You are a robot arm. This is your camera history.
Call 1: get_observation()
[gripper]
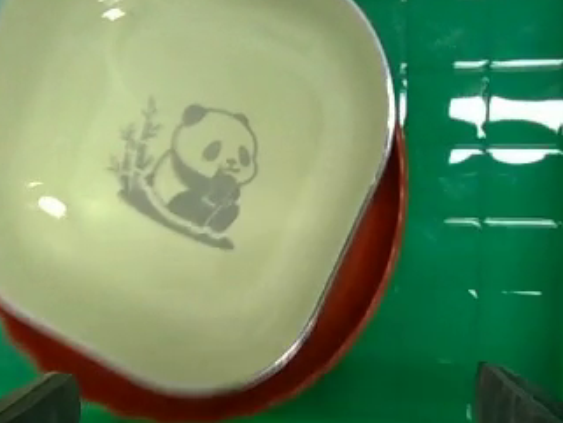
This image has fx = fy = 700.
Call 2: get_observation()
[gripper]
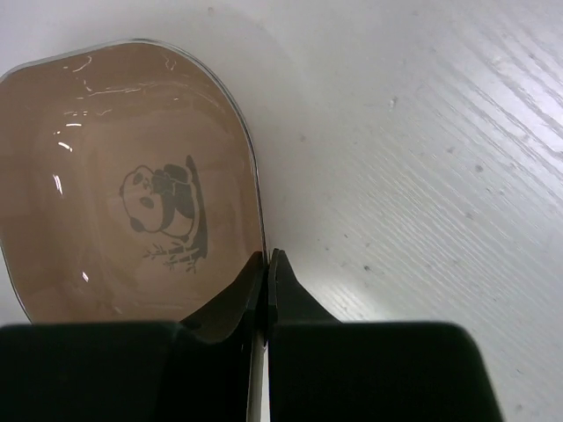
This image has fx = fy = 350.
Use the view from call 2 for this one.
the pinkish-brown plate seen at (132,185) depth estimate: 6.8 in
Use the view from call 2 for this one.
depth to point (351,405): 1.1 in
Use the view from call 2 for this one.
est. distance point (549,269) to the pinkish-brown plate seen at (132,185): 7.5 in
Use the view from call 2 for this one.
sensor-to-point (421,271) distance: 6.0 in
